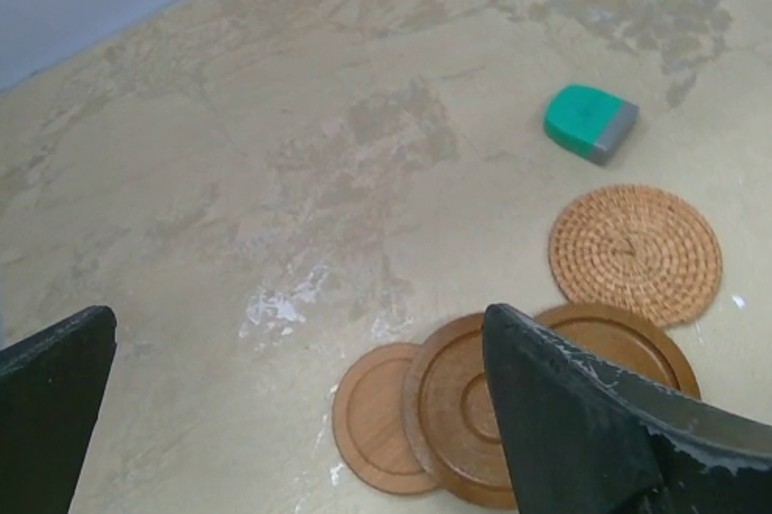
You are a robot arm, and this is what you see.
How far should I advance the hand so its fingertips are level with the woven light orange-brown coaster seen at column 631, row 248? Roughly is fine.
The woven light orange-brown coaster seen at column 631, row 248 is 6 in ahead.

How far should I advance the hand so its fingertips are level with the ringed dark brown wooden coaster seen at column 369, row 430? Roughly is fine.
The ringed dark brown wooden coaster seen at column 369, row 430 is 3 in ahead.

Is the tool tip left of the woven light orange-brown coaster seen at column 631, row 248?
Yes

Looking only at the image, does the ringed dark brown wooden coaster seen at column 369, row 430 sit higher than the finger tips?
No.

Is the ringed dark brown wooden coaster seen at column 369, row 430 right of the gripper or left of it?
I'm going with right.

